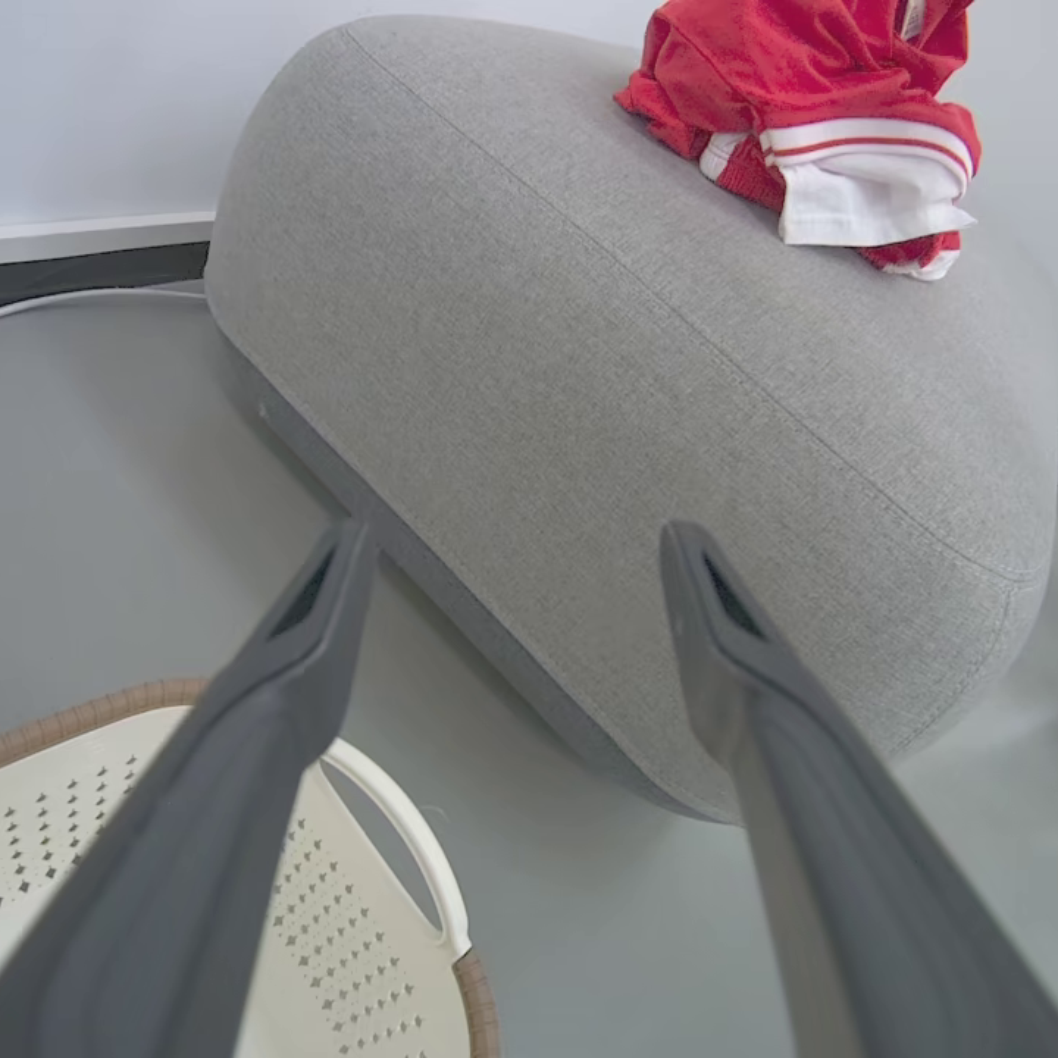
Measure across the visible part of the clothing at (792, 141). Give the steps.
Physical span ≈ 17.6 cm
Endpoints: (660, 141), (979, 141)
Apparent span = 979 - 660 = 319 px
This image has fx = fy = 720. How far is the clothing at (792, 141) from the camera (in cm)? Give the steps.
Distance from the camera = focal length · physical span / apparent span = 720 · 17.6 / 319 = 39.7 cm
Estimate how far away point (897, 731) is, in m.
0.357
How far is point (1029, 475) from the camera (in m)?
0.386
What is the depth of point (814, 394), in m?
0.350
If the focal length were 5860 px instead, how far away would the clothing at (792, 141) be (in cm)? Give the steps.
Distance from the camera = focal length · physical span / apparent span = 5860 · 17.6 / 319 = 323.3 cm
